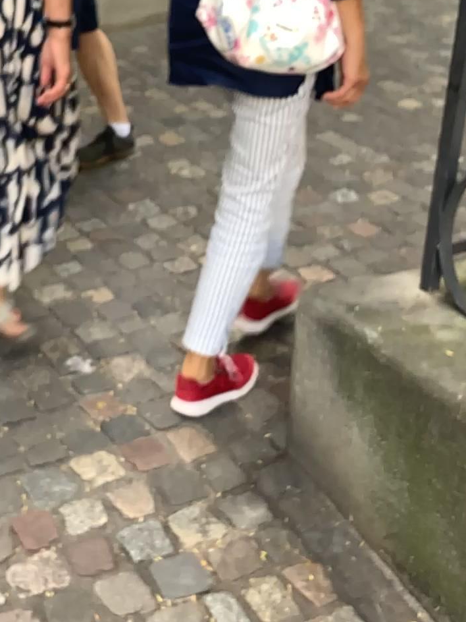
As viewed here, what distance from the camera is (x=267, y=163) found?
220cm

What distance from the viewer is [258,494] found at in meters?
2.21

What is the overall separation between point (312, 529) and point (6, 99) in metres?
1.11

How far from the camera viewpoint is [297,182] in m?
3.68

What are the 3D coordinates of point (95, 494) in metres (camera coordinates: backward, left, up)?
(-2.18, 0.28, -0.38)

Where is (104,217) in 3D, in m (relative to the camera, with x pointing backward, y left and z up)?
(-3.38, 0.41, 0.30)

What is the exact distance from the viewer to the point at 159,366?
2.61 metres

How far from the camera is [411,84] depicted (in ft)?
15.0

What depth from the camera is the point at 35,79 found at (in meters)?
2.30

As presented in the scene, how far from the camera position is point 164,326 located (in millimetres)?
2778

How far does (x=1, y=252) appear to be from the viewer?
246 cm

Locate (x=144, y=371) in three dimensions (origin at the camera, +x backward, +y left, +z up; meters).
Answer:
(-2.59, 0.22, -0.15)

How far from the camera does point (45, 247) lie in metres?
3.17

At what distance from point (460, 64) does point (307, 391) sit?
71cm
